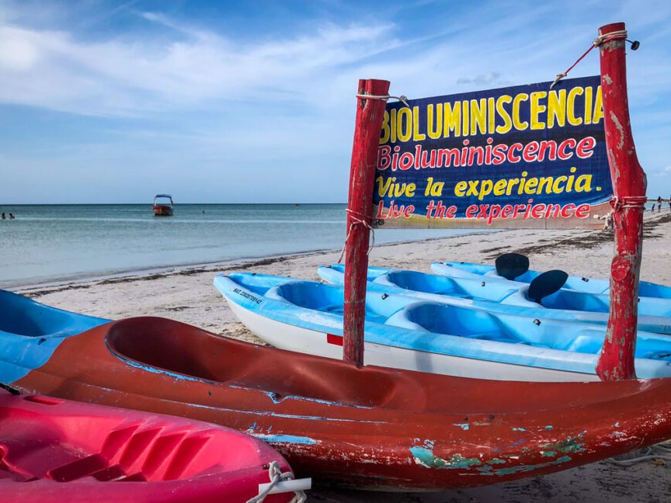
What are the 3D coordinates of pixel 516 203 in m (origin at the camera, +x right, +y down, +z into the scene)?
(1.30, -0.34, 4.00)

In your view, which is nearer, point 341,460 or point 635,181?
point 341,460

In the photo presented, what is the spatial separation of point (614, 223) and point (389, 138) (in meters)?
1.82

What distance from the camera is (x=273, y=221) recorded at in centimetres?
5477

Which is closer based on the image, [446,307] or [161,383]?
[161,383]

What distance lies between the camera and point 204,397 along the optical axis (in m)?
3.39

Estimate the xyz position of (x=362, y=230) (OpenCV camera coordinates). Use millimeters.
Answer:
(215, -171, 4449)

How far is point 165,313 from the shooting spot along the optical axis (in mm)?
9407

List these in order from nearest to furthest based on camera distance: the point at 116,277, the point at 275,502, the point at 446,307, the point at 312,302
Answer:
the point at 275,502 < the point at 446,307 < the point at 312,302 < the point at 116,277

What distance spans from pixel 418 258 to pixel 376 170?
13805 millimetres

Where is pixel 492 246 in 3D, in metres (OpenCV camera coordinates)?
(6.15, -0.20, 21.62)

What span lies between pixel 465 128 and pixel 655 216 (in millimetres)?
44665

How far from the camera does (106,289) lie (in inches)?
482

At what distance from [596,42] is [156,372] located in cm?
353

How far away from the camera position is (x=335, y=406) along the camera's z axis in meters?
3.08

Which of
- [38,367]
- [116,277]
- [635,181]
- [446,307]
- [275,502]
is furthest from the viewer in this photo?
[116,277]

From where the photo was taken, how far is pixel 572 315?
6.09 m

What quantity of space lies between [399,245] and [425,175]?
64.4 ft

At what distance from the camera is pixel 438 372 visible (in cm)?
498

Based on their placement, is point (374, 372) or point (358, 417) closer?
point (358, 417)

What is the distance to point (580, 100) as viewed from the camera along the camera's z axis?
3.77m

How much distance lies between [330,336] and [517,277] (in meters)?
4.26

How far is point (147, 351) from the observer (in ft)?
14.2
